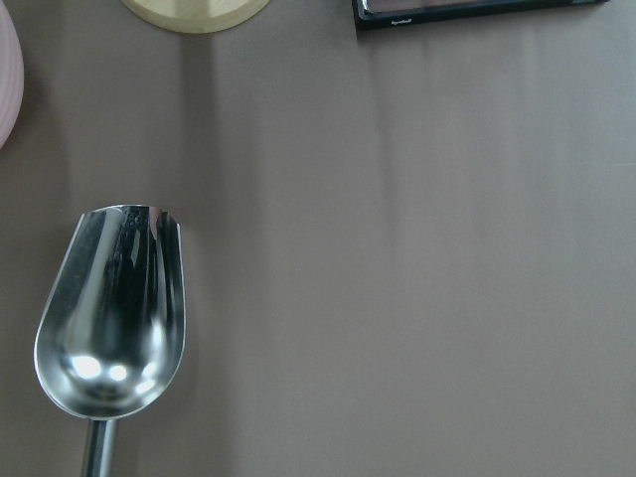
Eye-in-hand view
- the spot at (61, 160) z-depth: 346 millimetres
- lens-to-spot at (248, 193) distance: 351 millimetres
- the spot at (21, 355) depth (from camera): 341 millimetres
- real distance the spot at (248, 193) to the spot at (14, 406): 236 millimetres
